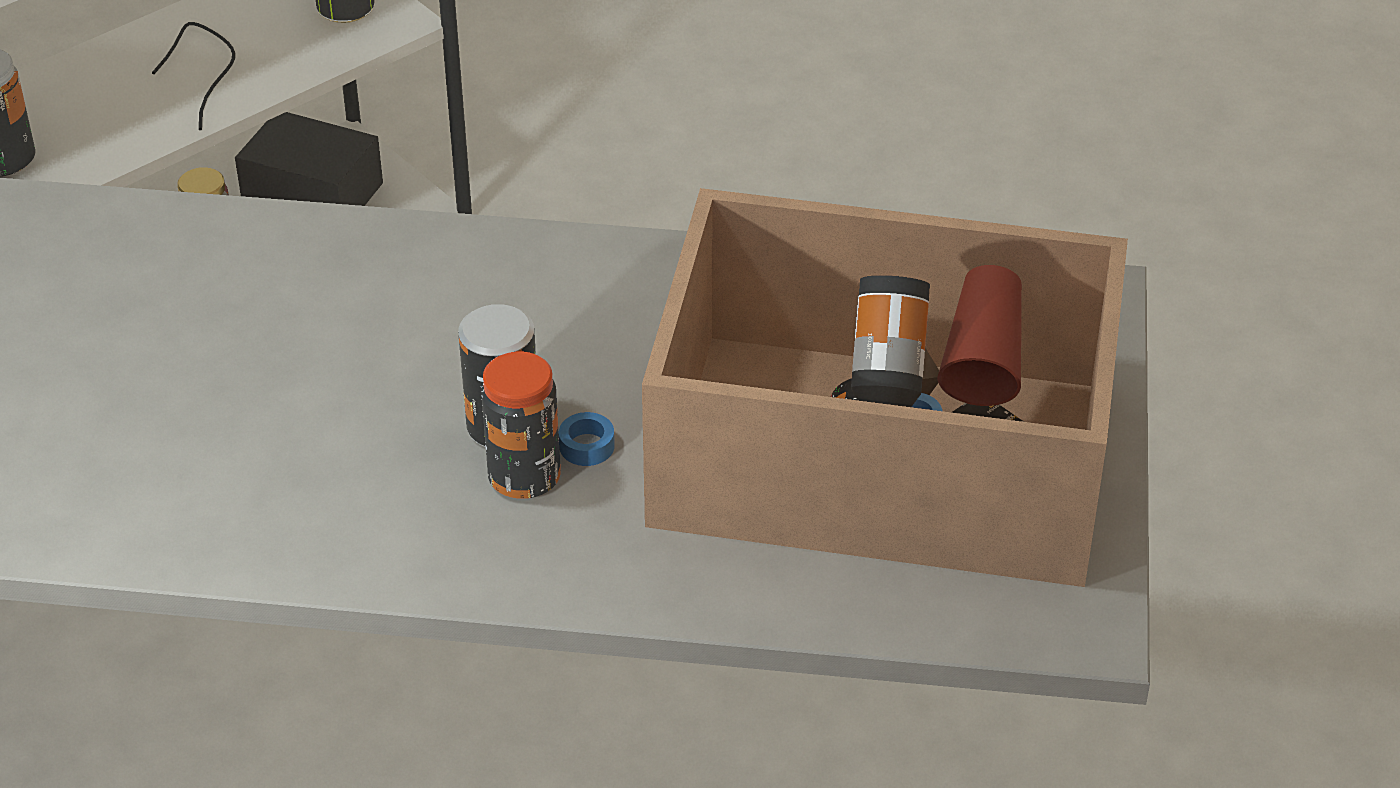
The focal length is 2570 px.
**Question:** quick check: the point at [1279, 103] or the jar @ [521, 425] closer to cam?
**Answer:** The jar @ [521, 425]

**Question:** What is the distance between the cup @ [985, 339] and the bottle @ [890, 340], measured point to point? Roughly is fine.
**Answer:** 0.1 metres

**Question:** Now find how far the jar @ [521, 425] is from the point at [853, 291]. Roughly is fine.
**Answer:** 0.3 metres

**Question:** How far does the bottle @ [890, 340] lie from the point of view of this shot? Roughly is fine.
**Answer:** 2.1 metres

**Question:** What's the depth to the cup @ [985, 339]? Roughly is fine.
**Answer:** 2.2 metres

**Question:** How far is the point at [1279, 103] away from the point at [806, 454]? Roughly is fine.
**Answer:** 1.8 metres

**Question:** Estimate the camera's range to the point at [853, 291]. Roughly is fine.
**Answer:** 2.3 metres

